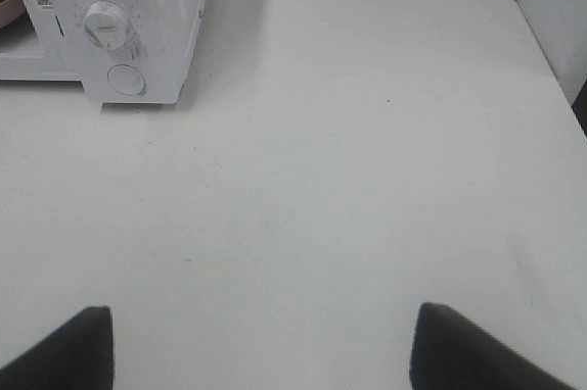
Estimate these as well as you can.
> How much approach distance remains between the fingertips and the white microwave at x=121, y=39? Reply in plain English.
In the gripper's forward direction, the gap from the tips to the white microwave at x=121, y=39 measures 0.375 metres.
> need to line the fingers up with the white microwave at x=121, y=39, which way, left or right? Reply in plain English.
The side of the gripper that the white microwave at x=121, y=39 is on is the left.
